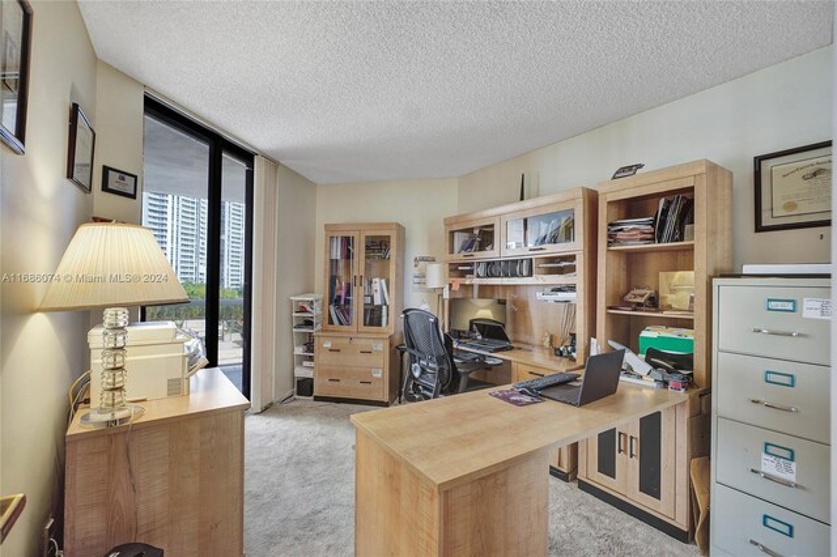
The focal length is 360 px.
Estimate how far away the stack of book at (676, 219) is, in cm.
206.4
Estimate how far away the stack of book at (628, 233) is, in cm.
223.2
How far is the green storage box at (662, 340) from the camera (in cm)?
211.1
